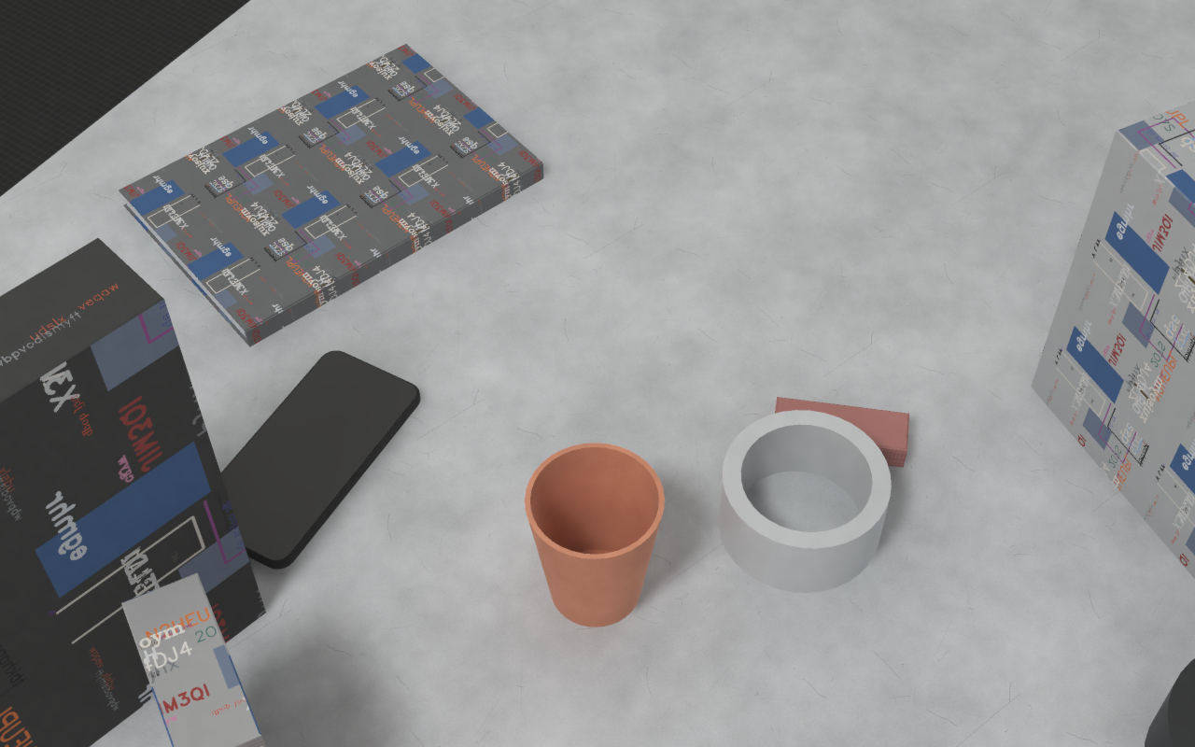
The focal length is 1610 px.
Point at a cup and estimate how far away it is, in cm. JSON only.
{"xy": [595, 519], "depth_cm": 93.5}
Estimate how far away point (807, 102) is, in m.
1.204
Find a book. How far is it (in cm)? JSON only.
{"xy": [329, 190], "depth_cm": 112.6}
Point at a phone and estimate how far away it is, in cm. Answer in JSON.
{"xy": [313, 454], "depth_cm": 99.3}
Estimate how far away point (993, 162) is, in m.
1.163
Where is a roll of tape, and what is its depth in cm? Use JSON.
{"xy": [817, 455], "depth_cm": 97.7}
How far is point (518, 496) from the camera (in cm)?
98.3
